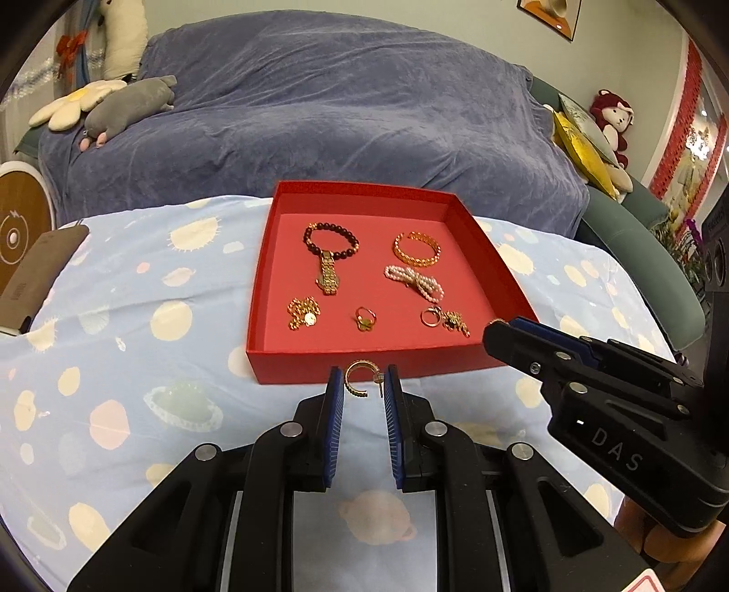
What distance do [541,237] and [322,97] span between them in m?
0.904

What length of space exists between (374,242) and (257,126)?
61.5 cm

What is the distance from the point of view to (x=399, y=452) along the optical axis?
0.240 ft

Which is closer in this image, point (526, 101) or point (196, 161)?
point (196, 161)

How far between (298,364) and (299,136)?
70.6 centimetres

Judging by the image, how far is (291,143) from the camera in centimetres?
65.9

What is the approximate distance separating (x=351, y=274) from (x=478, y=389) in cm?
16.7

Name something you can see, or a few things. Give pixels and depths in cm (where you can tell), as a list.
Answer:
- gold hoop earring (356, 377)
- dark bead bracelet (331, 238)
- pearl bow (415, 283): 28.6 cm
- gold bangle (417, 249)
- purple-blue throw (342, 114): 74.0 cm

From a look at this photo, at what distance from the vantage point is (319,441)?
2.99 inches

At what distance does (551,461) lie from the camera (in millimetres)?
183

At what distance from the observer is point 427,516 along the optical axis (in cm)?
15.2

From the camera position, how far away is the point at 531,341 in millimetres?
112

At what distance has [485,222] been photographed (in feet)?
1.432

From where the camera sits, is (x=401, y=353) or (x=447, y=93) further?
(x=447, y=93)

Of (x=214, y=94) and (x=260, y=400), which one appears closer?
(x=260, y=400)

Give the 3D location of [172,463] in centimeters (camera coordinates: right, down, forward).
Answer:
(-13.4, 10.9, 13.9)

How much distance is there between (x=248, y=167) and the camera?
2.198ft

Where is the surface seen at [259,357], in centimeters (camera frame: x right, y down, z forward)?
(-6.8, 3.3, 16.8)
